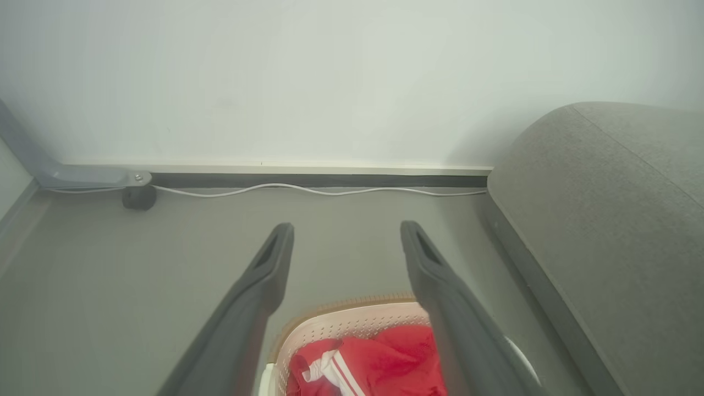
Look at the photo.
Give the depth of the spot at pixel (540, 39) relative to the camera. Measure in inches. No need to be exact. 20 in
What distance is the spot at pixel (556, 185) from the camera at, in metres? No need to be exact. 0.46 m
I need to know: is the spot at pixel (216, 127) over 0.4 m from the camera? yes
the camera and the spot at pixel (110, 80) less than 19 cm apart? no
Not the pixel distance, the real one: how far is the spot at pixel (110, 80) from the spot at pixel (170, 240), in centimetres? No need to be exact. 31 cm
